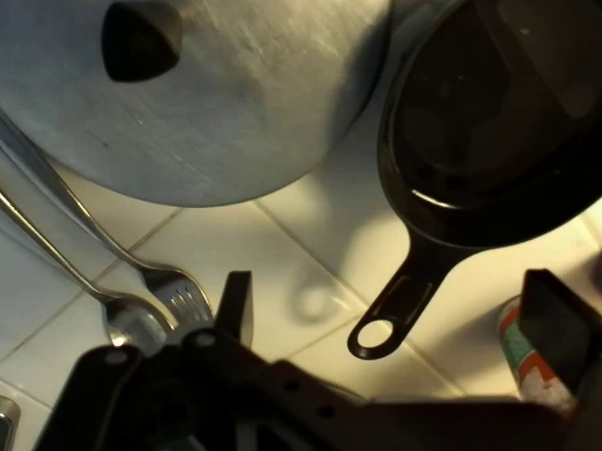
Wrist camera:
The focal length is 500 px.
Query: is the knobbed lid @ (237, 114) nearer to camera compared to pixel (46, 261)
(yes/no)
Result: Yes.
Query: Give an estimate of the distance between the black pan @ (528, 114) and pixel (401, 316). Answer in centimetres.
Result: Approximately 9.5 cm.
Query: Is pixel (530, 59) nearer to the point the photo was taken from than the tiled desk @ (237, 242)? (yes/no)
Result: Yes.
